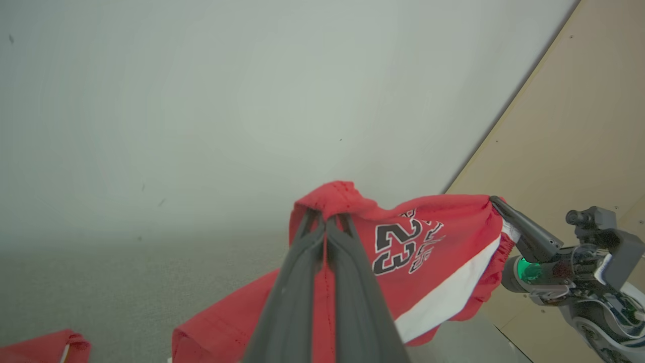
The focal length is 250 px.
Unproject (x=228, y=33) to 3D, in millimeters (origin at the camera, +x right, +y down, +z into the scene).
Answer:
(-142, -211, 360)

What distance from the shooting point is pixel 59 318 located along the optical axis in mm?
250

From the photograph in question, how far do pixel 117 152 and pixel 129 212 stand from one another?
0.406 feet

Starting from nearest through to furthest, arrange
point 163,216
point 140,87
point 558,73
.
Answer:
point 140,87
point 163,216
point 558,73

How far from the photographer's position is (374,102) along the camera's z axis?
0.611 m

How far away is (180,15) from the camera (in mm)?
316

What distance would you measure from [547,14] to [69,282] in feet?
4.046

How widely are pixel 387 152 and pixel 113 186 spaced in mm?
669

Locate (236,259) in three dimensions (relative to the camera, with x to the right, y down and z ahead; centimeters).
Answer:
(-15.6, 15.0, 43.6)

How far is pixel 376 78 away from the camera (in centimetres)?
56.6

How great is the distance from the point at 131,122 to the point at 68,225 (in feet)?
0.672

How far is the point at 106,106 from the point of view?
1.063 feet

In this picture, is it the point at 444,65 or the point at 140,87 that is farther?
the point at 444,65

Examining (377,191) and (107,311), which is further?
(377,191)

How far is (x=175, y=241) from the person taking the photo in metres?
0.518

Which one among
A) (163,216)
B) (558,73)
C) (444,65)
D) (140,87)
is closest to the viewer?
(140,87)

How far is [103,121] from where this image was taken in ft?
1.087

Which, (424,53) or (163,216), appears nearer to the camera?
(163,216)

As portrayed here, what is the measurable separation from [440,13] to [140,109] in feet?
2.029

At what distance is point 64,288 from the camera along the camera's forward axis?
0.279 metres

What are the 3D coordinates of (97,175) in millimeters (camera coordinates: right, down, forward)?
(-348, 0, 364)

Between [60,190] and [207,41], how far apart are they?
1.020 feet

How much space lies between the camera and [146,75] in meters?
0.333
